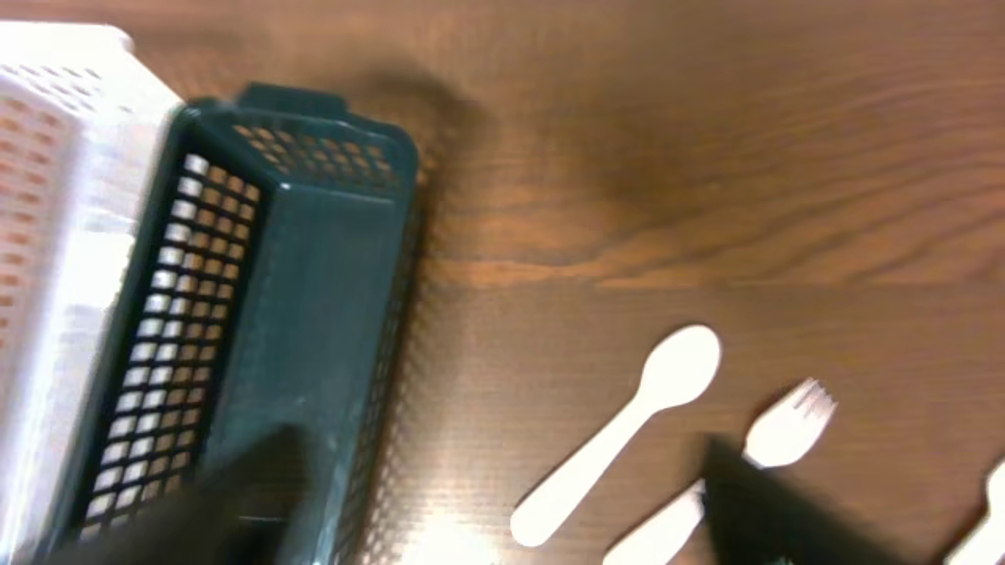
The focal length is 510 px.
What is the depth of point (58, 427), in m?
0.316
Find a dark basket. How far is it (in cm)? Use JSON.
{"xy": [253, 330], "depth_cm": 31.5}
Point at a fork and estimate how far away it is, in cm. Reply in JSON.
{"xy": [787, 429], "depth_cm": 27.3}
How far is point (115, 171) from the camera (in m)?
0.335
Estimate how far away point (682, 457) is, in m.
0.285
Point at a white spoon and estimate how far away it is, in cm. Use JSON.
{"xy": [682, 363], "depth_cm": 29.1}
